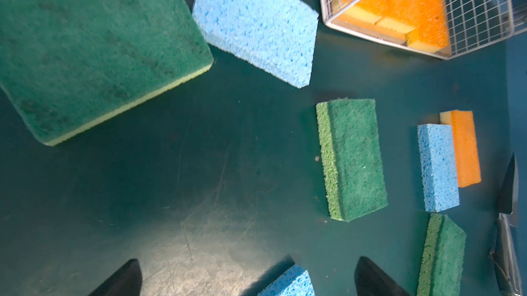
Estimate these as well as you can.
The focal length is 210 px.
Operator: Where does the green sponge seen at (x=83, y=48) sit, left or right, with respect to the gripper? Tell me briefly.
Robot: Left, as far as I can tell.
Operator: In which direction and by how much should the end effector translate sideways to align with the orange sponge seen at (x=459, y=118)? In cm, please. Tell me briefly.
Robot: That's 33.4 centimetres to the right.
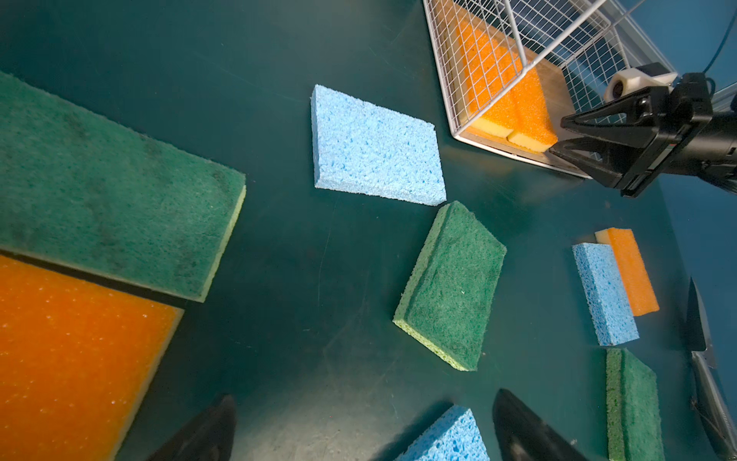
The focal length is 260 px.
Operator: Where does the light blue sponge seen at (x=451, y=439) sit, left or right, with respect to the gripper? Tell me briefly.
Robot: Right, as far as I can tell.
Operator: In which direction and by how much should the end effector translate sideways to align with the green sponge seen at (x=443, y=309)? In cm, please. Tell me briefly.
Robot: That's 5.8 centimetres to the right.
